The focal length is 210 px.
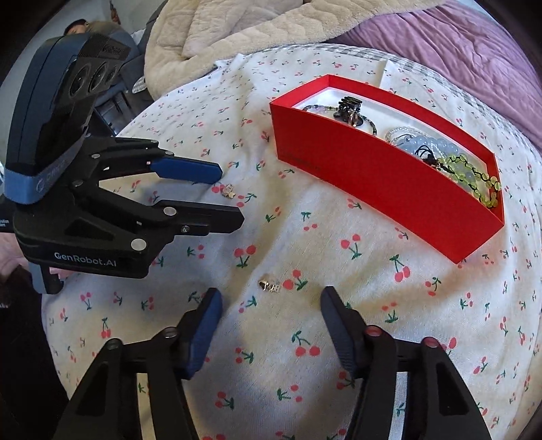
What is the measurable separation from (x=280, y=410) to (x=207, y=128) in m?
0.270

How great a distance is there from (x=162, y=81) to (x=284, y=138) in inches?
23.98

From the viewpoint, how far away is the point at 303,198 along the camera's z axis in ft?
0.471

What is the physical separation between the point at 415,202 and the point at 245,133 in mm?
161

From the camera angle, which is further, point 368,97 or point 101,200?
point 368,97

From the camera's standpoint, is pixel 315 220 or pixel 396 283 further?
pixel 315 220

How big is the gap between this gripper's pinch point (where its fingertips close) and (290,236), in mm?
39

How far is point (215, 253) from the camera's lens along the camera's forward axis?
0.441 feet

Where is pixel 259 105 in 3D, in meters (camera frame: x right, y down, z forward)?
(-0.014, -0.152, 0.204)

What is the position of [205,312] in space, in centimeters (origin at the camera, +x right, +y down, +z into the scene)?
(-3.2, 3.5, 9.2)

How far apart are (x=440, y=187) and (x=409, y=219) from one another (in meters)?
0.036

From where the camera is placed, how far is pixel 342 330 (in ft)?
0.260

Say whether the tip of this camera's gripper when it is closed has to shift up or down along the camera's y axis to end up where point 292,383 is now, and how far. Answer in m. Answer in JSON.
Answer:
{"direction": "down", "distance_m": 0.040}

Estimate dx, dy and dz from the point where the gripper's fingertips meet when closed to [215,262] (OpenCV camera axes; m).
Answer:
(-0.038, -0.021, 0.002)

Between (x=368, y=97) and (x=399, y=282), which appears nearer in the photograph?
(x=399, y=282)

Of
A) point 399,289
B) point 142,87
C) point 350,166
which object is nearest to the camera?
point 399,289

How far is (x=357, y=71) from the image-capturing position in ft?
0.739

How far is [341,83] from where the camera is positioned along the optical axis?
0.500 ft

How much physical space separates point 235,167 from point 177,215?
0.287 ft

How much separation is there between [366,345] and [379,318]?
0.124 feet

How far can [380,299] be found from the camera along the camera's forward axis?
104 millimetres

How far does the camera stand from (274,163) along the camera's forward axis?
17.0 centimetres

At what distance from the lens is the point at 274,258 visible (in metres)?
0.127

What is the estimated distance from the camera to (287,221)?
13.7 cm

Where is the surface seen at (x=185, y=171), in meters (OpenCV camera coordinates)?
(-0.069, -0.054, 0.150)

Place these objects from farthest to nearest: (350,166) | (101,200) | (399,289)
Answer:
(350,166) → (399,289) → (101,200)

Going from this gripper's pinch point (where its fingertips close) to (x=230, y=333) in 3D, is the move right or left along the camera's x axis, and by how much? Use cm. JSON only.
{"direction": "left", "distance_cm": 2.4}
